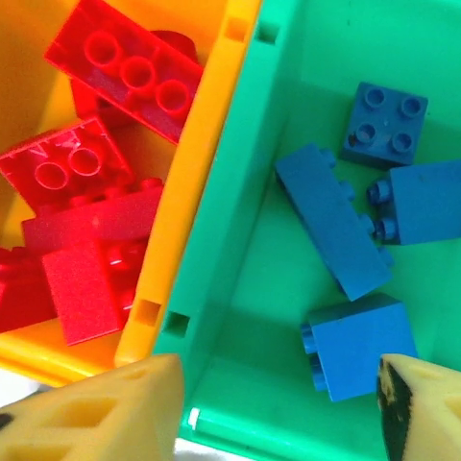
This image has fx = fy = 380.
A speaker who always confuses left and right asks for 'the right one' of the blue brick located at (339,232) and the red lego located at (142,76) in this picture. Which do they actually want, the red lego located at (142,76) or the blue brick located at (339,232)? Answer in JSON.
Answer: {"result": "the red lego"}
From this camera angle, which side of the red lego located at (142,76) should you search to find the blue brick located at (339,232): right or left? Answer in JSON.
Answer: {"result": "right"}
Suppose you tipped the photo onto its side so its top edge faced right. Which of the red lego located at (142,76) or the blue brick located at (339,232) would sit nearer the right edge? Answer in JSON.
Answer: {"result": "the red lego"}
With image rows numbered from the top starting at zero, is the row number of the blue brick located at (339,232) smaller than that of the red lego located at (142,76)? Answer in JSON.
Answer: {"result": "no"}
